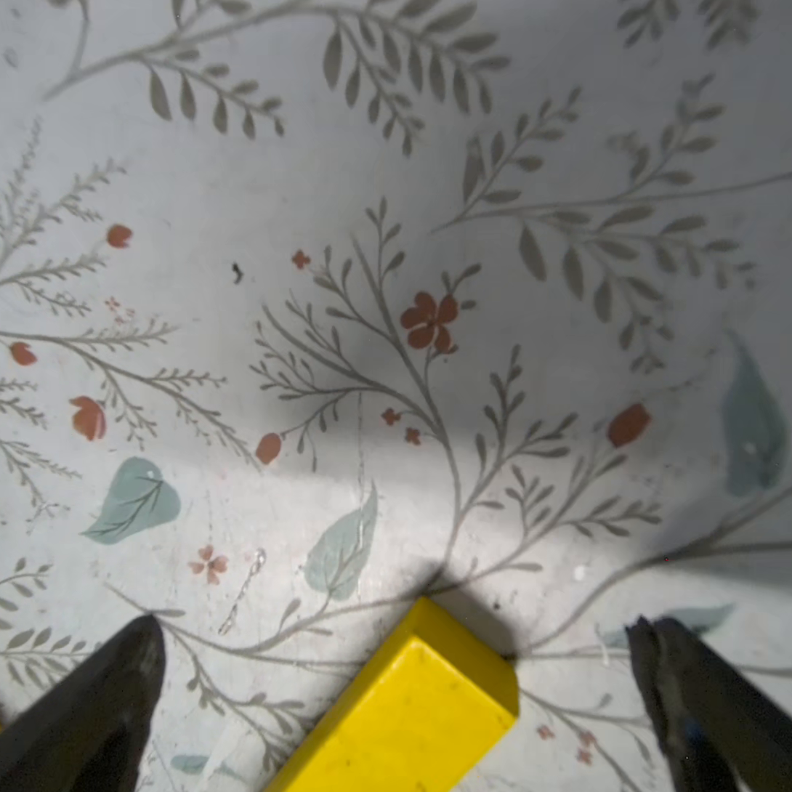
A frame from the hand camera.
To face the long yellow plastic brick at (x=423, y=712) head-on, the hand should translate 0.2 cm to the right and 2.6 cm down.
